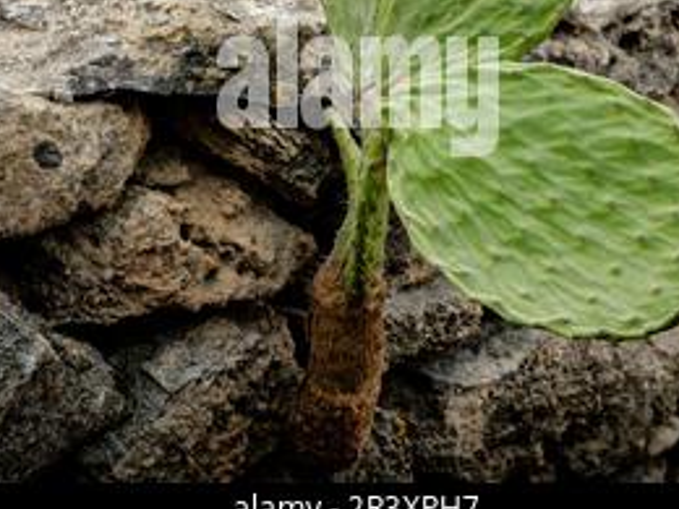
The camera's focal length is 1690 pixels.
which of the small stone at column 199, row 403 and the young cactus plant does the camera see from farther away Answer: the small stone
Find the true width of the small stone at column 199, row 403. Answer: Something like 0.14 metres.
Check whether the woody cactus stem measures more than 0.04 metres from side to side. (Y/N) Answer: Y
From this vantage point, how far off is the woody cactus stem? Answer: I'd say 1.43 metres.
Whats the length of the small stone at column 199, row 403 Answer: around 0.21 metres
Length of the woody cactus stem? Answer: About 0.29 metres.
